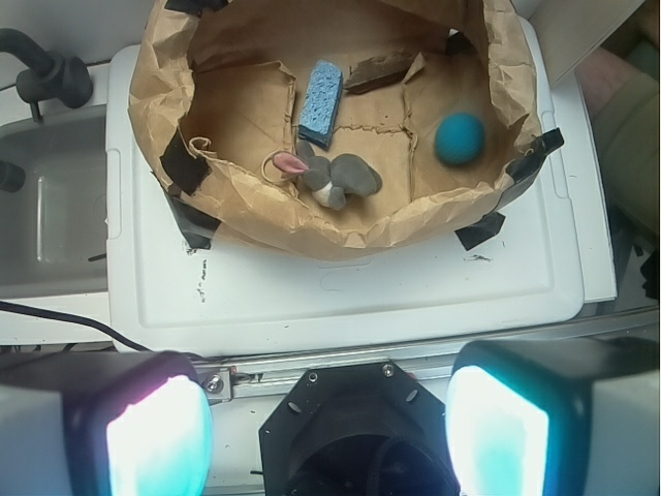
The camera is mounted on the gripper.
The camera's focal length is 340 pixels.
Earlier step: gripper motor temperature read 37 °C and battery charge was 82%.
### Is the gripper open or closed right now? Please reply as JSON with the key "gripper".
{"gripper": "open"}

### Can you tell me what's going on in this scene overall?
A crumpled brown paper bag, held in place with black tape, sits open on a white surface beside a grey sink with a dark faucet. Inside it are a blue sponge, a grey toy animal with pink ears, a teal ball and a rough brown piece. Two brightly glowing gripper fingers reach in from the bottom of the view.

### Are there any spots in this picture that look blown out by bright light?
Yes, at both lower corners.

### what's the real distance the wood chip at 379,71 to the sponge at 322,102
Roughly 6.1 centimeters in a straight line.

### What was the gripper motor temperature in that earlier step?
37 °C

